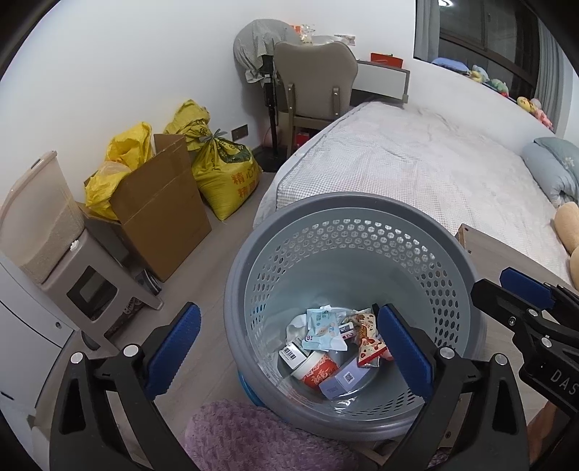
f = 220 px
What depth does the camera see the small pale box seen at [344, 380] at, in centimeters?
The small pale box seen at [344, 380] sits about 25.3 cm away.
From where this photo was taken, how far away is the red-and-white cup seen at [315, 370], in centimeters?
It's about 30.5 cm away.
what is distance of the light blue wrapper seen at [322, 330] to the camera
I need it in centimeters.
Close to 33.8 cm.
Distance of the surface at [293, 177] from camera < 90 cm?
yep
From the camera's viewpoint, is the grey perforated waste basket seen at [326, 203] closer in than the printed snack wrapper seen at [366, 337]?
yep
